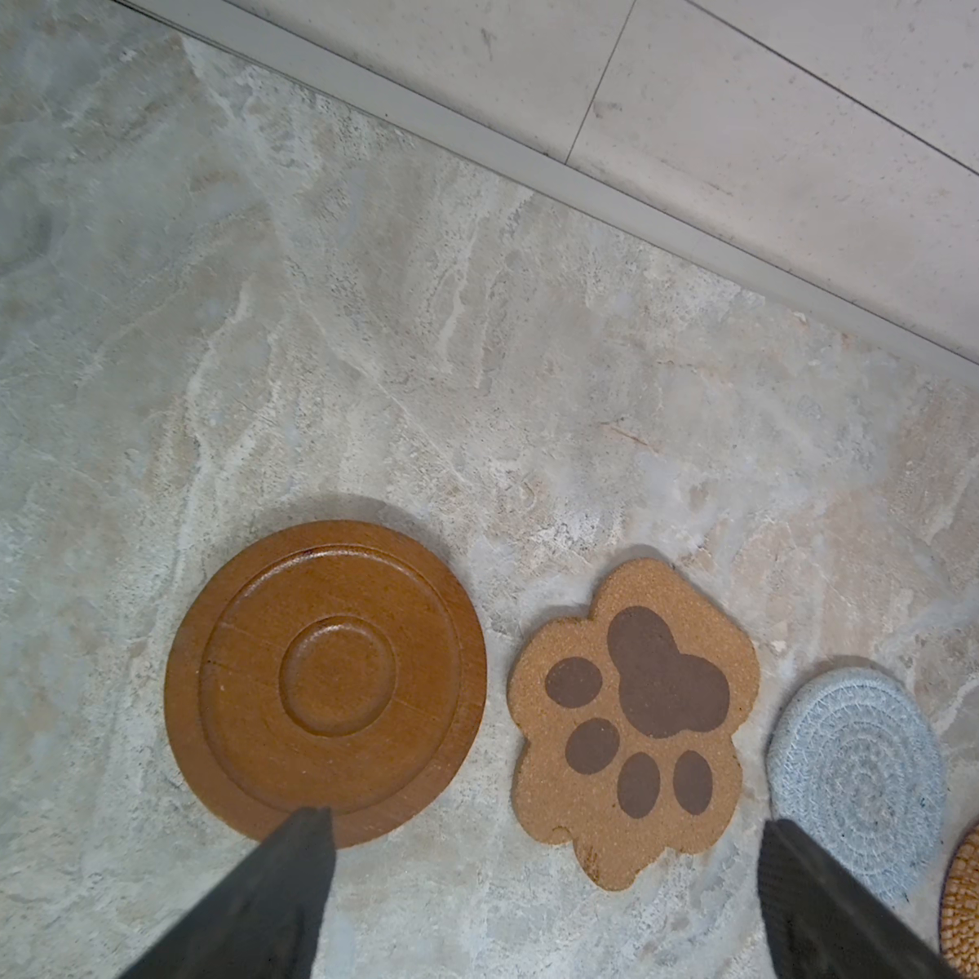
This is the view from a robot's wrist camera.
The real-world width of the tan cork paw-print coaster at pixel x=631, y=684 is close to 11.9 cm.
The vector from the tan cork paw-print coaster at pixel x=631, y=684 to the patterned round coaster at pixel x=853, y=759 has a length of 12.6 cm.
